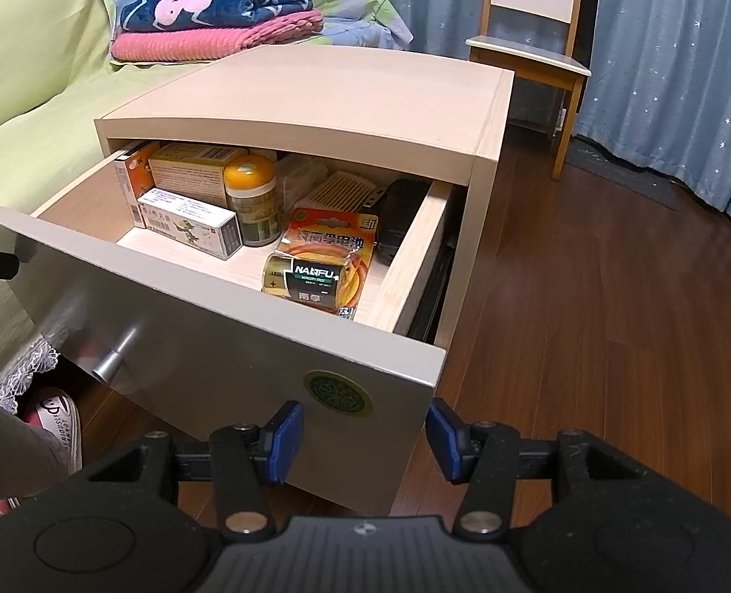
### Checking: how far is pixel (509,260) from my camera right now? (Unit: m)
1.063 m

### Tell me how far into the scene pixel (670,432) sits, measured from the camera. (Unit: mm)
664 mm

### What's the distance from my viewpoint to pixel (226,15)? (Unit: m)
0.792 m

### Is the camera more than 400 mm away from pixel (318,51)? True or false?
True

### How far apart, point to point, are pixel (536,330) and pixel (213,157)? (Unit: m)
0.778 m

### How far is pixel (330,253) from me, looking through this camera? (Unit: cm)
36.3 cm

